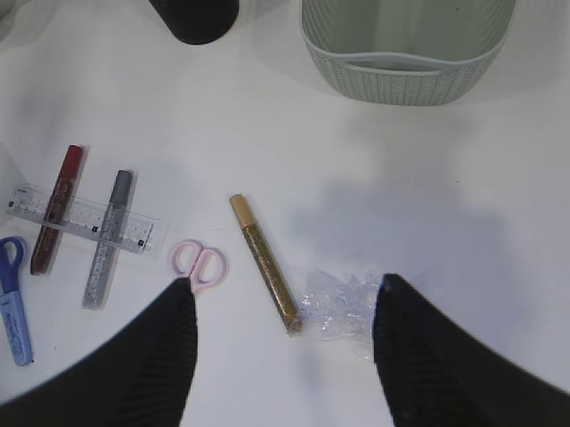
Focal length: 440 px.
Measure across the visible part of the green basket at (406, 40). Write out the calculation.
Real span ≈ 13.0 cm
Opposite edges: (309, 52), (497, 52)
Span in the image = 497 - 309 = 188 px
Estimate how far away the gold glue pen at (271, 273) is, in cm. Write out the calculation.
Real span ≈ 13.0 cm
Opposite edges: (235, 194), (298, 331)
Span in the image = √((298 - 235)² + (331 - 194)²) = 151 px
Distance = focal length × real span / span in the image = 440 × 13.0 / 151 = 37.9 cm
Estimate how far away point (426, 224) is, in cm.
35.8
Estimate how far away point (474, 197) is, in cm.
35.6
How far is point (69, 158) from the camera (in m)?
0.44
